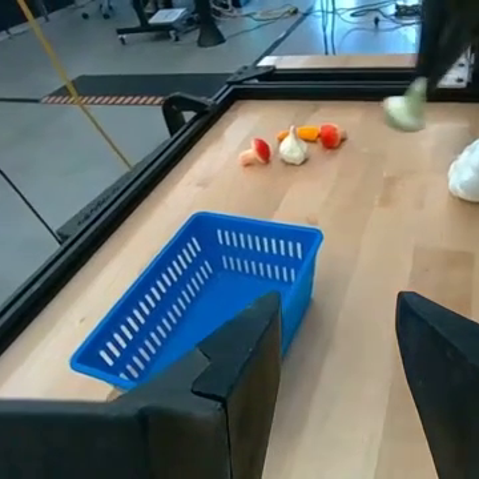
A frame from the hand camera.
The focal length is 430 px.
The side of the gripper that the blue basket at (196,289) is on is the left.
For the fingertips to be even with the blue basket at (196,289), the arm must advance 22.1 cm.
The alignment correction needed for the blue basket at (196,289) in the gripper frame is 9.7 cm to the left and 10.0 cm down.
